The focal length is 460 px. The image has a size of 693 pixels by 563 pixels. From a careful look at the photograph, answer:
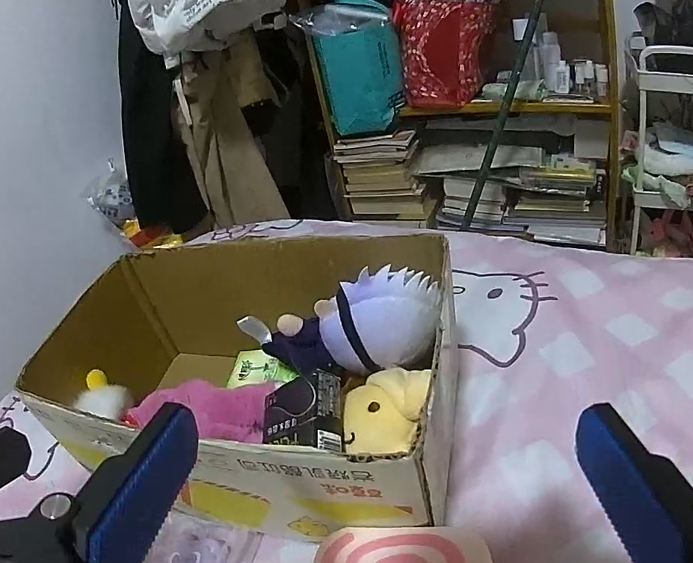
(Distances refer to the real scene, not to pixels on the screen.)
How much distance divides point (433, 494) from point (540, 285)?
0.794 ft

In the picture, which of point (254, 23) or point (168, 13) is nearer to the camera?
point (168, 13)

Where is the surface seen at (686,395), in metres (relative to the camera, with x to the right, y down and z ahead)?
(0.225, 0.078, 0.240)

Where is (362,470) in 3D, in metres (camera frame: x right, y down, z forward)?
(0.005, 0.068, 0.158)

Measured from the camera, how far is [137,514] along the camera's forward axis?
7.6cm

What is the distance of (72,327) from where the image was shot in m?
0.275

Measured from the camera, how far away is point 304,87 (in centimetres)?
119.1

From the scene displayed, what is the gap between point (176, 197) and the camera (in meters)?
1.104

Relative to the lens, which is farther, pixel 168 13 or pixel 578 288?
pixel 168 13

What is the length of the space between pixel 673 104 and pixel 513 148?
16.12 inches

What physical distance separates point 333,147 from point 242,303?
0.879 m

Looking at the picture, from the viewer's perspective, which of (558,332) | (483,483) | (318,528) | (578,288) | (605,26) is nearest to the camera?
(318,528)

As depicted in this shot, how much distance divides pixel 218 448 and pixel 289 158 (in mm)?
1121

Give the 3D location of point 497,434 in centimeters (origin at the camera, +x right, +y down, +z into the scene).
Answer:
(9.3, 9.6, 26.7)

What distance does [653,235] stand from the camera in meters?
0.900

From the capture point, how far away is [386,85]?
3.149 ft

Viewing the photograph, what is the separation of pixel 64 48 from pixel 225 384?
116.8 centimetres

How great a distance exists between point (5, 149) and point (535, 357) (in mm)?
1241

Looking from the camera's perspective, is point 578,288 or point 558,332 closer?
point 558,332

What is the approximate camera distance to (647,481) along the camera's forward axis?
0.225 feet

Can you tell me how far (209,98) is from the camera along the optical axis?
103.6cm

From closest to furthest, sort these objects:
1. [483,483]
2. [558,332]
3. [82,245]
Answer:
[483,483] < [558,332] < [82,245]

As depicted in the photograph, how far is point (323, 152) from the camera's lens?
1.213m
